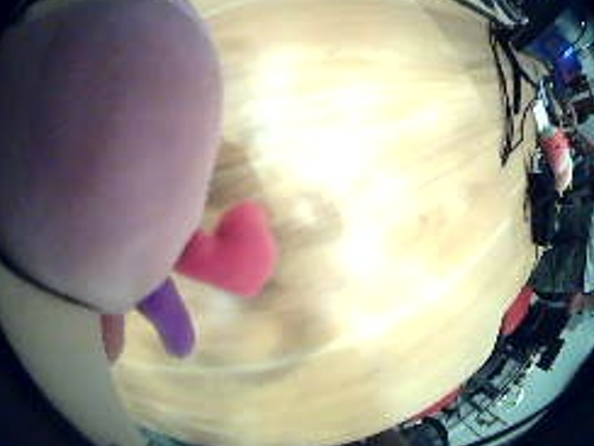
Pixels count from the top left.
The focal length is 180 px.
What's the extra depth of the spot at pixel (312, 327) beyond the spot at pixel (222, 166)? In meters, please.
around 0.026 m

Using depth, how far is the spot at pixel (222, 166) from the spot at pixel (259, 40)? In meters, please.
around 0.116 m

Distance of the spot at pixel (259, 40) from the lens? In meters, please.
around 0.101 m

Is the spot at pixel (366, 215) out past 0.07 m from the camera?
yes

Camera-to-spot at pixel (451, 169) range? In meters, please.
around 0.133 m

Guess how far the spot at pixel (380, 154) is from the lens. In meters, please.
around 0.126 m

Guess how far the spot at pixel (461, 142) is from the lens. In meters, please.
around 0.130 m

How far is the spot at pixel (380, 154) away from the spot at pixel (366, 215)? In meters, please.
around 0.049 m

